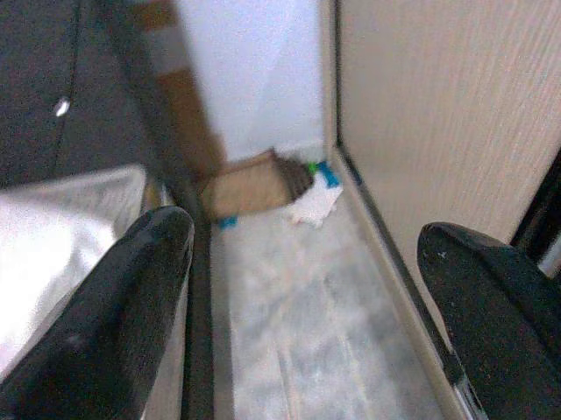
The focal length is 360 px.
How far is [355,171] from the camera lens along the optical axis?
1.010 m

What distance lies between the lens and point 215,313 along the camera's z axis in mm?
868

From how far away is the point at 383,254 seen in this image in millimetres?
864

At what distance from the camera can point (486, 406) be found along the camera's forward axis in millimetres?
74

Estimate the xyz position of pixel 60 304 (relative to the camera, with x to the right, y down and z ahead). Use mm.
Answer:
(-38, 16, 61)

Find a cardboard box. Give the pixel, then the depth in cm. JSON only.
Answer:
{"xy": [250, 179], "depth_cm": 107.1}

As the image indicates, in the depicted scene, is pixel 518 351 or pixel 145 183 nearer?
pixel 518 351

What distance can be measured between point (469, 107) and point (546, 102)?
0.116 meters

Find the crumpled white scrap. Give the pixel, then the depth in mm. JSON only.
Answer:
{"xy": [315, 206], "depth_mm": 1063}

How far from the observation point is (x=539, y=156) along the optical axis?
1.133 feet

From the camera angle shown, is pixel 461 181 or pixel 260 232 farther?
pixel 260 232

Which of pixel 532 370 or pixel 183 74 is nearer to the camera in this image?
pixel 532 370

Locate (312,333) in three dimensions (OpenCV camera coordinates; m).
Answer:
(0.067, 0.285, 0.814)

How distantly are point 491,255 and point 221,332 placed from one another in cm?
83.3

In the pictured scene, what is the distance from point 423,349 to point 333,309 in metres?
0.216

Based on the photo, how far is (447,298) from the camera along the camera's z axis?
88 millimetres

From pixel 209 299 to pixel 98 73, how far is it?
21.55 inches

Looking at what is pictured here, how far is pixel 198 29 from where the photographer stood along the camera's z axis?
90.4 cm

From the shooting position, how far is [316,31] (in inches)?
37.45
